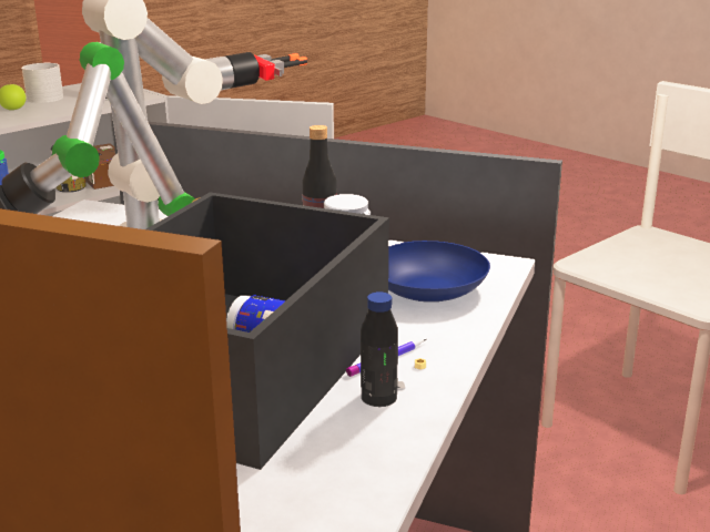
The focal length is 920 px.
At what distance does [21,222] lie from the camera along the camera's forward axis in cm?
50.2

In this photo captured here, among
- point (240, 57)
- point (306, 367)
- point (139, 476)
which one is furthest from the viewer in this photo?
point (240, 57)

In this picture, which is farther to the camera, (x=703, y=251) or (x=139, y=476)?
(x=703, y=251)

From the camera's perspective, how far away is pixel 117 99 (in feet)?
4.78

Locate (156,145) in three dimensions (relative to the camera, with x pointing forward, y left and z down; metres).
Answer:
(1.524, 0.330, -0.201)

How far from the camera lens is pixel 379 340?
113.6 centimetres

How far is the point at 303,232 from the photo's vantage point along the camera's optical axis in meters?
1.37

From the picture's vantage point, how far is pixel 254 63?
5.559 feet

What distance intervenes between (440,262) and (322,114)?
772 millimetres

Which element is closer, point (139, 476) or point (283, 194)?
point (139, 476)

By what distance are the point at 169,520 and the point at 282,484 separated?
49.6 centimetres

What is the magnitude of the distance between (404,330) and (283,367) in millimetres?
339

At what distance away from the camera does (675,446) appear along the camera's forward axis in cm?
236.6

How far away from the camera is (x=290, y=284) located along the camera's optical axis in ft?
4.66

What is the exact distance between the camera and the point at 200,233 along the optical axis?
55.10 inches

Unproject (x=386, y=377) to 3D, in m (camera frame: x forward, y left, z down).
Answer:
(1.158, -0.040, 0.140)

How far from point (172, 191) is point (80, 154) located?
0.26 metres

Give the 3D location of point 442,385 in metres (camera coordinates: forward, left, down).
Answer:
(1.223, -0.115, 0.158)

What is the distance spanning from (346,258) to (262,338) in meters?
0.23

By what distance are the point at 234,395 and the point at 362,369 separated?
20.4 centimetres

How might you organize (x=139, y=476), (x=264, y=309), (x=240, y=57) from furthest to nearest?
(x=240, y=57)
(x=264, y=309)
(x=139, y=476)

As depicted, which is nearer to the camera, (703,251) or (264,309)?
(264,309)

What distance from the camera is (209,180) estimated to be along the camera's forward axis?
6.418 feet
